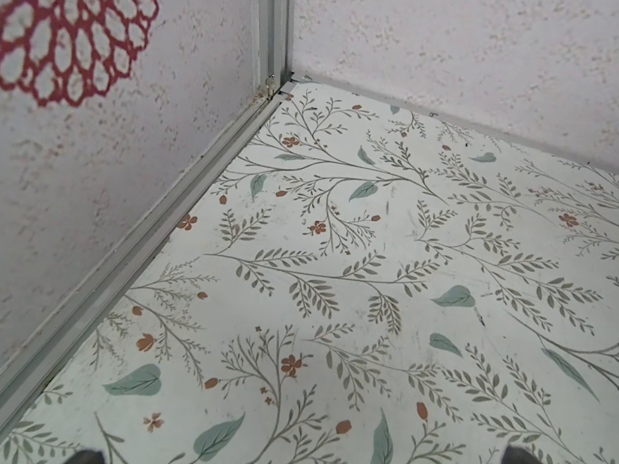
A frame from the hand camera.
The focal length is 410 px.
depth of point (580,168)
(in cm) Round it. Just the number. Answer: 40
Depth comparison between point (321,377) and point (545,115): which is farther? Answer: point (545,115)
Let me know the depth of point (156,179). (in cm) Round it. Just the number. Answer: 39
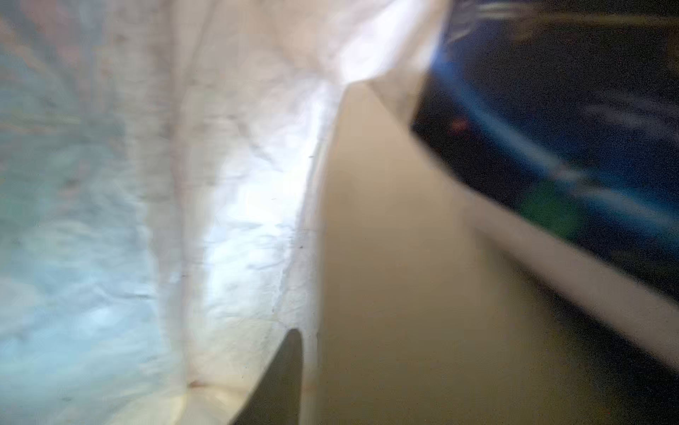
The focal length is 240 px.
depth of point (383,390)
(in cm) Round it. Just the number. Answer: 7
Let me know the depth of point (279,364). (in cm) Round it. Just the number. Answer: 7
